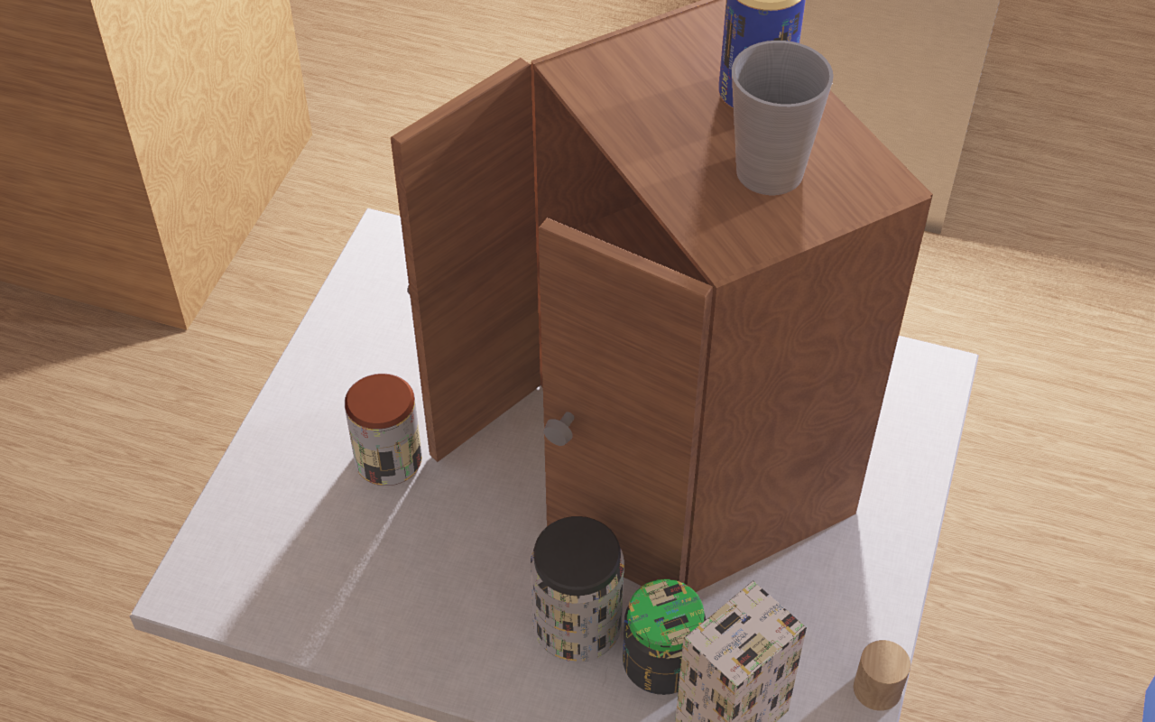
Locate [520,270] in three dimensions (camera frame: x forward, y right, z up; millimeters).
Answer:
(1629, -59, 93)

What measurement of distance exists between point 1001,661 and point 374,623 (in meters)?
1.07

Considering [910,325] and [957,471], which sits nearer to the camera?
[957,471]

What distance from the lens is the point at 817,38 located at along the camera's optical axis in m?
2.59

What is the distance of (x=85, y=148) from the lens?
2397 millimetres

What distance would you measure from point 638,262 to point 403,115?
1828 mm

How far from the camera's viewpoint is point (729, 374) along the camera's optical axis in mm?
1366

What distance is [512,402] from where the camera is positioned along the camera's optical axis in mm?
1776

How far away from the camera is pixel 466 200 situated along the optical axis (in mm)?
1492

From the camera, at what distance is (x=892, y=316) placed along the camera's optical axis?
1436 mm

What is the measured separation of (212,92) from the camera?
255.7 centimetres

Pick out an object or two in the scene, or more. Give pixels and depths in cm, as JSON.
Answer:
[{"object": "cup", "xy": [772, 126], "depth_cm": 126.2}, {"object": "can", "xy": [383, 429], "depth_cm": 163.5}]

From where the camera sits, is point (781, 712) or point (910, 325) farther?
point (910, 325)

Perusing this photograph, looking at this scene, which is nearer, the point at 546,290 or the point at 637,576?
the point at 546,290

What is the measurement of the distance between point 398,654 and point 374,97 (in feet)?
5.56

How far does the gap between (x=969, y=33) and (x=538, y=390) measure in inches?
43.26

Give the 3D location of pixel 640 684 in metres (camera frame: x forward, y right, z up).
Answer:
(1.550, 0.061, -0.316)

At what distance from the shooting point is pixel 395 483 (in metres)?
1.71
